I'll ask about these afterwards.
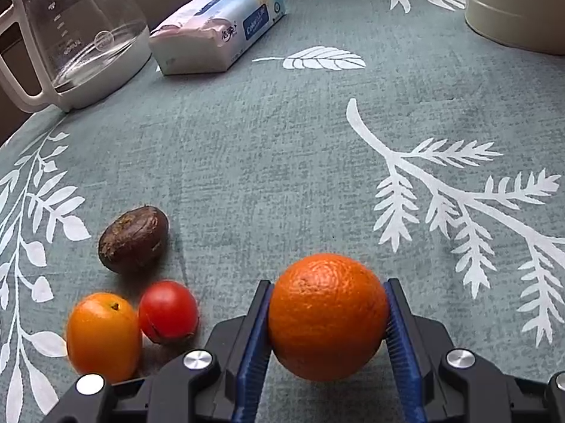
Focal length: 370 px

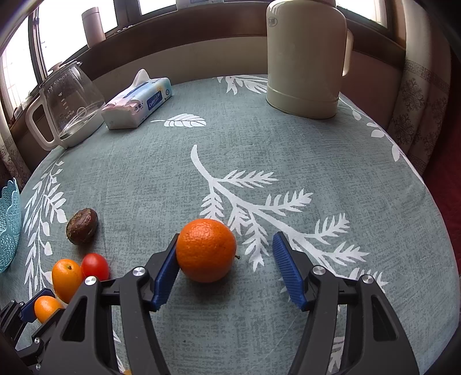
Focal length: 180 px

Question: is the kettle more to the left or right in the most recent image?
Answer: right

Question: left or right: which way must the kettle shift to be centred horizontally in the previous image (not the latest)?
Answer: right

